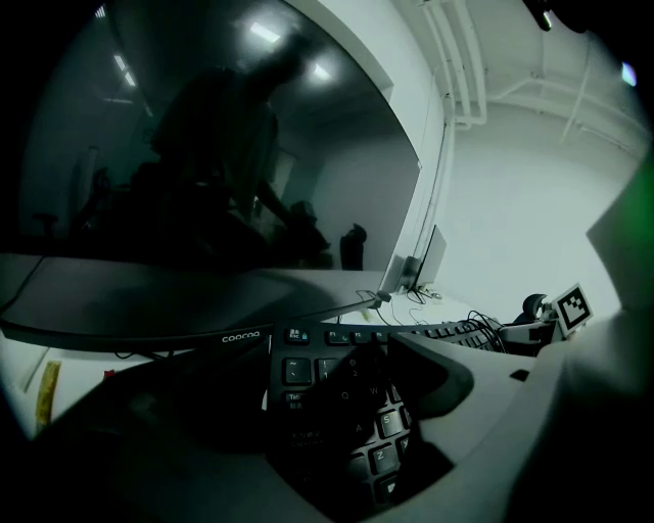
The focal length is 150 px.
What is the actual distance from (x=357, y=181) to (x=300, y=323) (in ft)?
0.57

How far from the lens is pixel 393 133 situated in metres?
0.19

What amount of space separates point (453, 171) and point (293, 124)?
202.2 centimetres

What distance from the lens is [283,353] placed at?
86 millimetres

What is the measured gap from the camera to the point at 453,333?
12.9 centimetres

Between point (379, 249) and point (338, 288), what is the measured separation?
114 millimetres

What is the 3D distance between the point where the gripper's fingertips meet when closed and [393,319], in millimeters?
531

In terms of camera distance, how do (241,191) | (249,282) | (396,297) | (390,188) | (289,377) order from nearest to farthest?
(289,377)
(241,191)
(249,282)
(390,188)
(396,297)

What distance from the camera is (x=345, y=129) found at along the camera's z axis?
140mm

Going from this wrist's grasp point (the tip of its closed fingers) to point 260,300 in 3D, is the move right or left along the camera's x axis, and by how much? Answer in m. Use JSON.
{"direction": "left", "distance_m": 0.081}

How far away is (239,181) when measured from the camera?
0.10m

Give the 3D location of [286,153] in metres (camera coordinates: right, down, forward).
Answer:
(-0.037, -0.094, 0.115)

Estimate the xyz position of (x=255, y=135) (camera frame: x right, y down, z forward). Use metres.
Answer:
(-0.057, -0.099, 0.093)

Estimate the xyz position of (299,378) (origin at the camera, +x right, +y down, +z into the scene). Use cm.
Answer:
(-1.7, 6.8, 7.7)

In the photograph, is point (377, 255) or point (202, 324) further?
point (377, 255)

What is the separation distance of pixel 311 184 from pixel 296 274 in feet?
0.32

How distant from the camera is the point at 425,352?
0.206ft

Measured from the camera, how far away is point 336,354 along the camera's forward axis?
0.09m

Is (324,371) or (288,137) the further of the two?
(288,137)

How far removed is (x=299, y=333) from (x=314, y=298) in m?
0.11

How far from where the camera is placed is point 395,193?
25.6 cm

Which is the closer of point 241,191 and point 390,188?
point 241,191

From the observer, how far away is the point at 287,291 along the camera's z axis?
0.17m

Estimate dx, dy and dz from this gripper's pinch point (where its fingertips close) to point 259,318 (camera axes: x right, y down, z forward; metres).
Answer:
(-0.087, 0.009, 0.049)

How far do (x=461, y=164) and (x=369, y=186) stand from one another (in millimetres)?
1980

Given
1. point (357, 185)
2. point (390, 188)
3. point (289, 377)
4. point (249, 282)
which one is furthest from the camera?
point (390, 188)

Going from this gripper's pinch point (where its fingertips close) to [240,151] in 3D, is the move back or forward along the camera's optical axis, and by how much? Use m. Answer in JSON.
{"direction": "back", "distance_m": 0.018}
